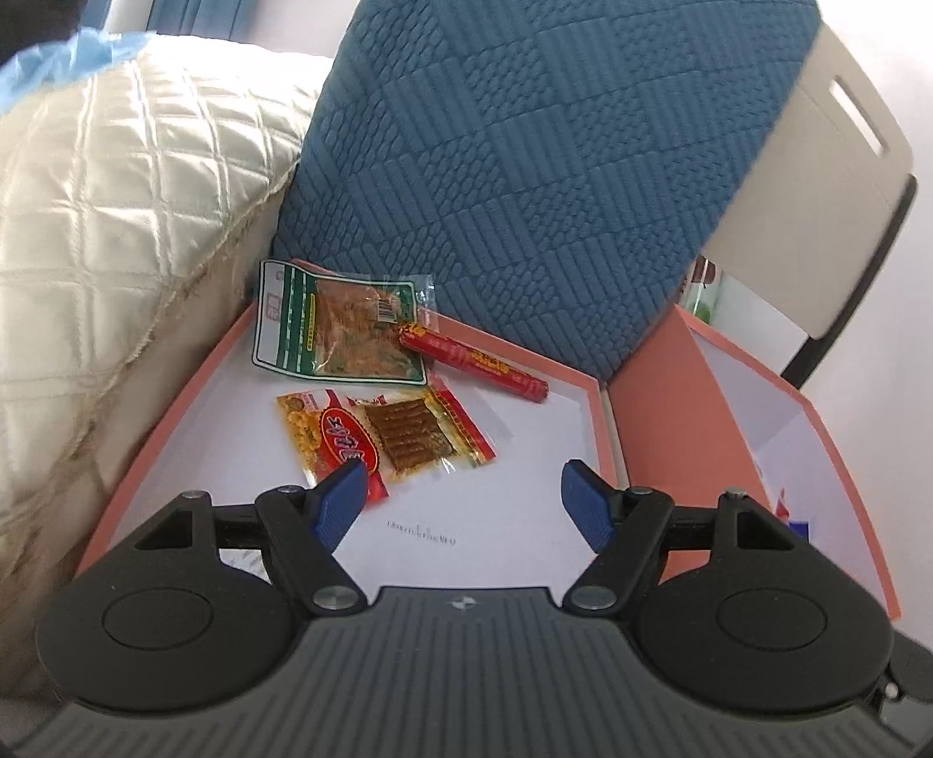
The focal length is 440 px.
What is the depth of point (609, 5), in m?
0.21
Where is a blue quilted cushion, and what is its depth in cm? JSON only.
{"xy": [525, 175], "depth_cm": 31.0}
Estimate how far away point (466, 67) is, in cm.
25.1
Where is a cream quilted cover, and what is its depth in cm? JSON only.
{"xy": [117, 234], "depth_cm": 15.9}
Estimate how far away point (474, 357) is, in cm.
36.3
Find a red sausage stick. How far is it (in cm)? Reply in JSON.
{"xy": [476, 362], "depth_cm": 36.3}
